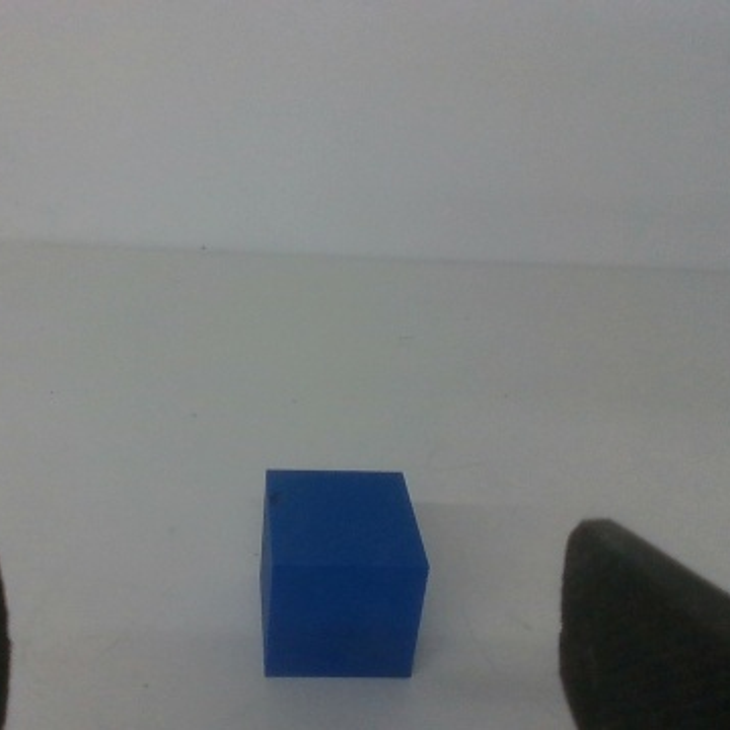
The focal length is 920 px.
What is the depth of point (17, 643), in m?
0.325
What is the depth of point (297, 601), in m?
0.292
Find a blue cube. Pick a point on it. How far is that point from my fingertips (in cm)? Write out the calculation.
Where the fingertips would meet: at (300, 590), depth ≈ 11.9 cm
Blue cube: at (345, 560), depth ≈ 28.7 cm
Forward = object depth − fingertip depth = 28.7 − 11.9 = 16.8 cm
Right of the fingertips ≈ 2.0 cm
Down from the fingertips ≈ 3.1 cm
Distance = √(forward² + right² + down²) = √(16.8² + 2.0² + 3.1²) = 17.2 cm
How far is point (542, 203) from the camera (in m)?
0.620
